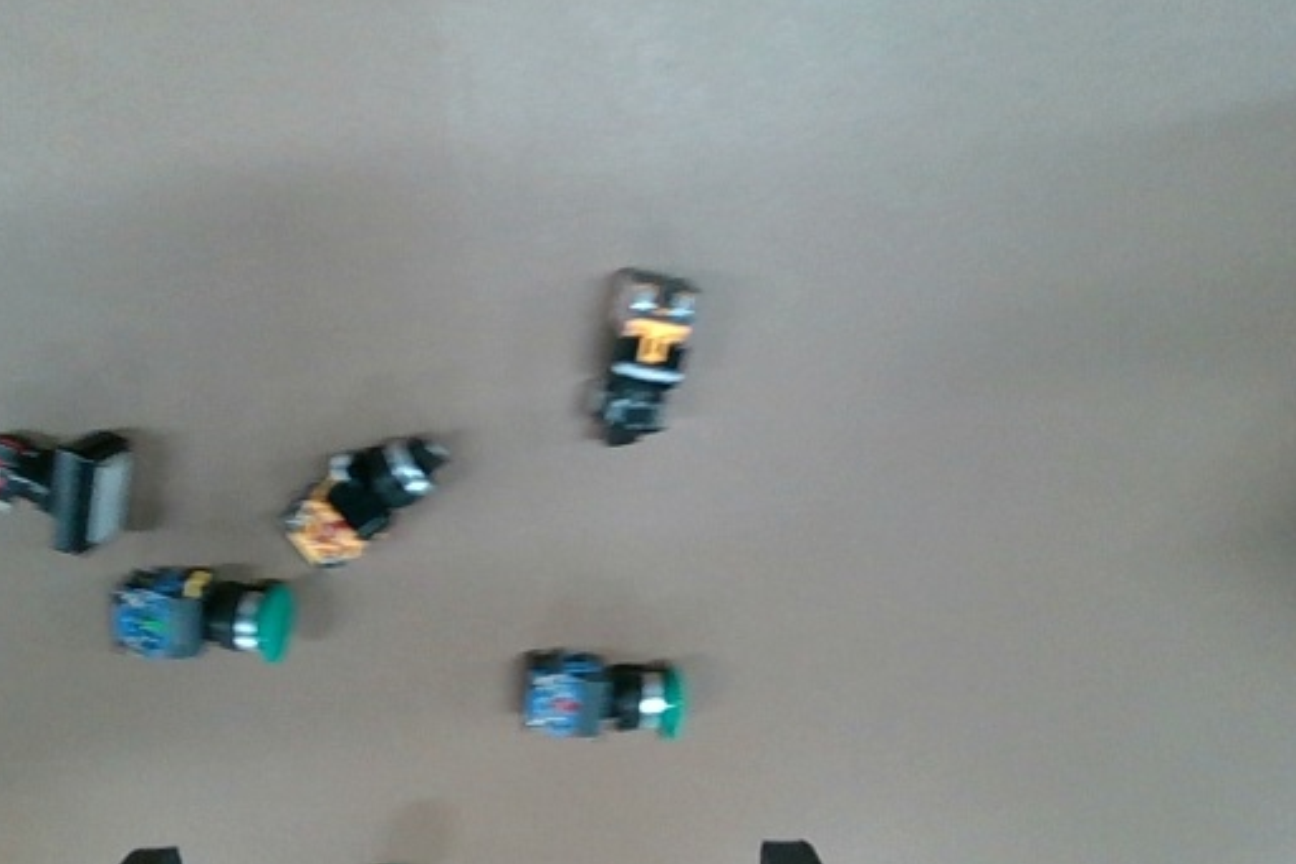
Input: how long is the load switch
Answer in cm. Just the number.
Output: 8.3
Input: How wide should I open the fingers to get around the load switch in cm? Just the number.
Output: 3.8
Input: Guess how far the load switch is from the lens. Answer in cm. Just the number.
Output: 45.5
